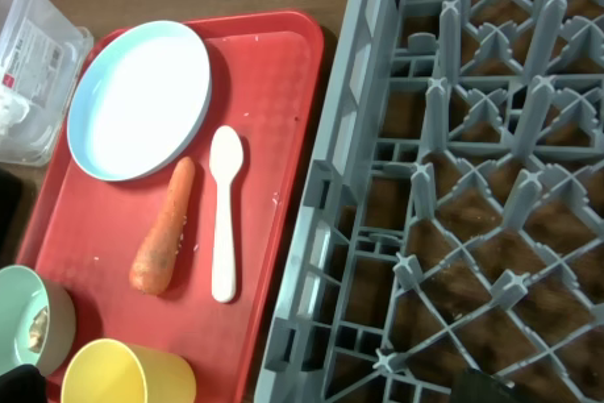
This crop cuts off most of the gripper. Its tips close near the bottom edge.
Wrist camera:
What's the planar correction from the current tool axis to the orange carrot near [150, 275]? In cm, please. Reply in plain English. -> Move the gripper 8.4 centimeters to the left and 11.5 centimeters down.
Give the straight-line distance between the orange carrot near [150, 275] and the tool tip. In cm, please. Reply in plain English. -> 28.2 centimeters.
